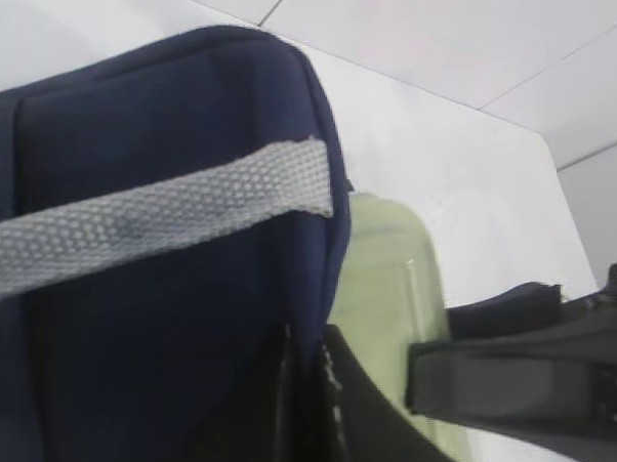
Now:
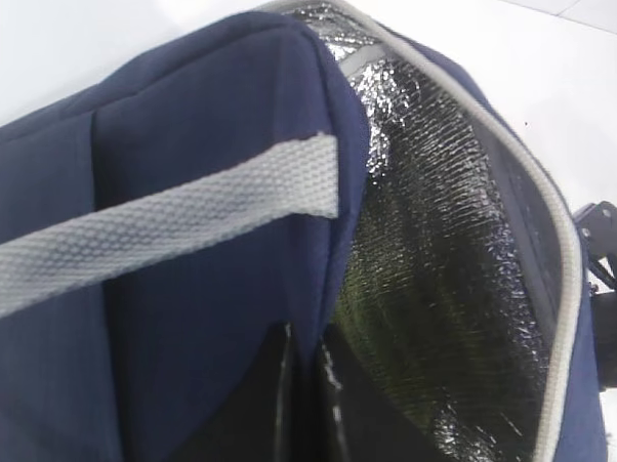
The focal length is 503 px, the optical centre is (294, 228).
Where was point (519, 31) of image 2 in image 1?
[441, 119]
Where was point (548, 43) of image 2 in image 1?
[468, 133]
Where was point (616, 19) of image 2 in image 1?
[532, 118]
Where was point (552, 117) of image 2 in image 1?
[467, 198]
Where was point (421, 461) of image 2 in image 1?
on the gripper
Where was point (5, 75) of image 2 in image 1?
out of view
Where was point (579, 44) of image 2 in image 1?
[498, 137]
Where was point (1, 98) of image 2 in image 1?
out of view
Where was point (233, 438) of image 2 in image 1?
on the gripper
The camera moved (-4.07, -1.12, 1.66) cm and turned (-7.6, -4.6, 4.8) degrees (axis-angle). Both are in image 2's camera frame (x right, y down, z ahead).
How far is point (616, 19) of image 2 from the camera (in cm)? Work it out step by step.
Same point in image 1: (532, 118)
Lens distortion: small
Corrected for the turn = (532, 118) rotated by (7.6, 4.6, -4.8) degrees = (581, 16)
Shift in x = 581 - 616 = -35 px
Pixels from centre = 581 - 294 = 287 px
Depth = (focal length · move right - pixels from centre · move ahead) / shift = (503 · (-4.07) - 287 · 1.66) / (-35) = (-2047.21 - 476.42) / (-35) = -2523.63 / (-35) = 72.1 cm
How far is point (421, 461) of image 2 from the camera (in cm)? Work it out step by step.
Same point in image 1: it moves with the camera, so can't triangulate
Estimated depth ≈ 6.8 cm
